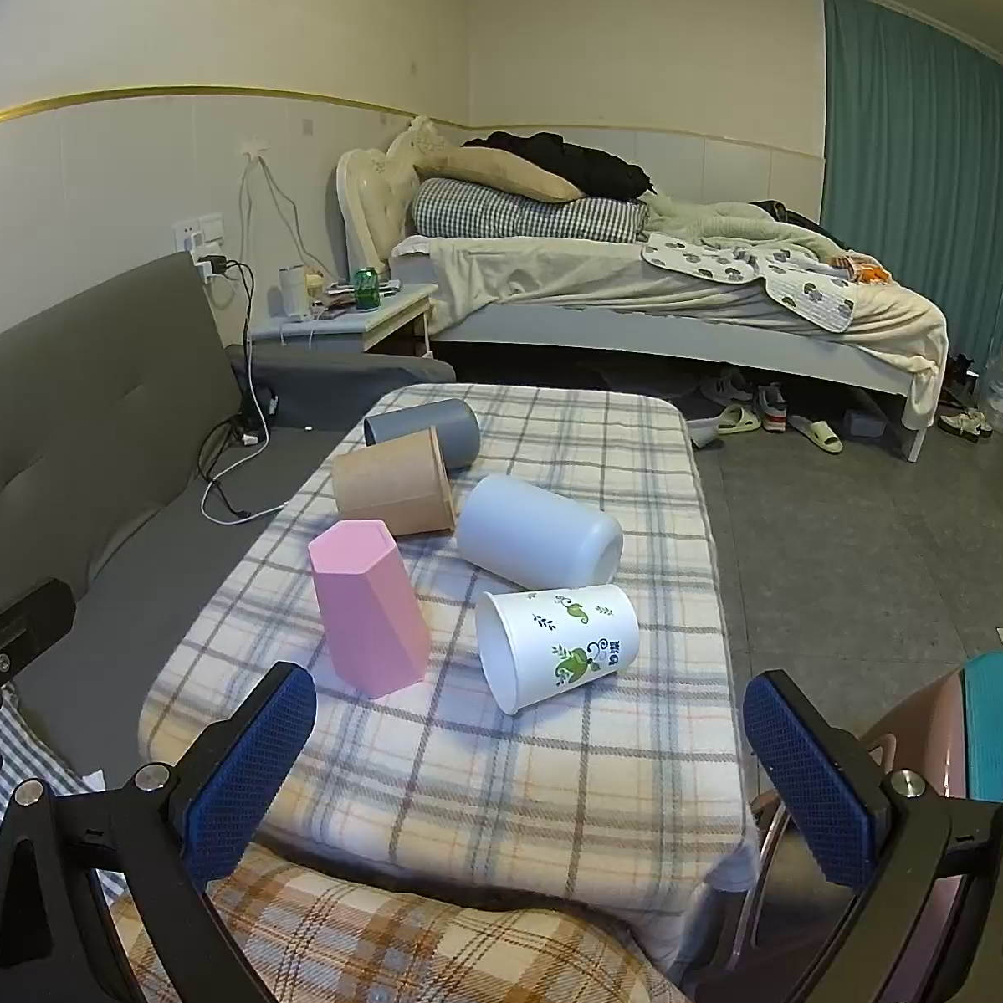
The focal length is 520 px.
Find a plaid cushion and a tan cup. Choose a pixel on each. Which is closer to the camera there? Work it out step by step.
Plaid cushion: at (446, 209), depth ≈ 163.1 cm
Tan cup: at (395, 481), depth ≈ 38.6 cm
Depths: 38.6 < 163.1
Closer: tan cup
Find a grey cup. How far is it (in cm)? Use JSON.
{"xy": [455, 424], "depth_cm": 48.2}
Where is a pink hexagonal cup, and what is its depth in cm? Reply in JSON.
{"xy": [376, 628], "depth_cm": 27.8}
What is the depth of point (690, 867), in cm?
21.1
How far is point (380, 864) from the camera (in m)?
0.225
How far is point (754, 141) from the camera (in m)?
2.203
